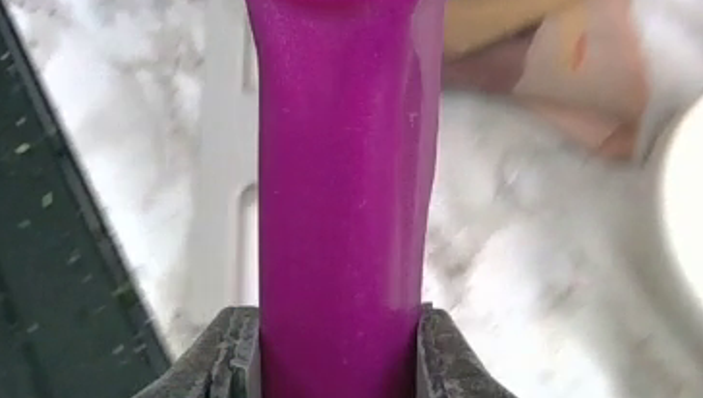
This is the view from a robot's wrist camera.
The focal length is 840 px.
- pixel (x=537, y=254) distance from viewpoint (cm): 32.8
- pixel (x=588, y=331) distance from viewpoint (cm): 31.6
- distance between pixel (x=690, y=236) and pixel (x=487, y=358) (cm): 10.2
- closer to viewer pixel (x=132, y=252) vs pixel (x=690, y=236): pixel (x=690, y=236)
